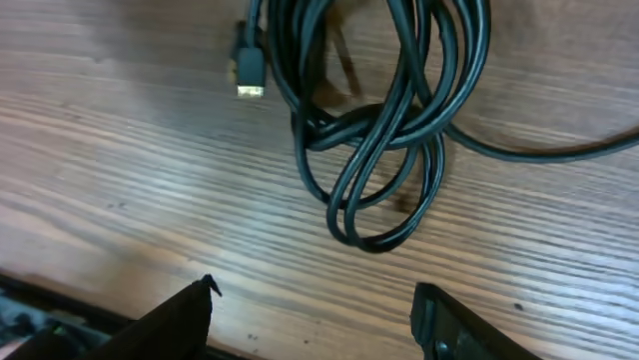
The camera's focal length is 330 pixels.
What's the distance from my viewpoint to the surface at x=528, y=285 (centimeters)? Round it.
20 centimeters
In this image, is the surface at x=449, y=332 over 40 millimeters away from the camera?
yep
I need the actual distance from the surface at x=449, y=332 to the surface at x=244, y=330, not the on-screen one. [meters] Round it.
0.27 meters
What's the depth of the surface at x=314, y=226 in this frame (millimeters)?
231 millimeters
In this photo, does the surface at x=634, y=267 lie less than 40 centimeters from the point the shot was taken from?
yep
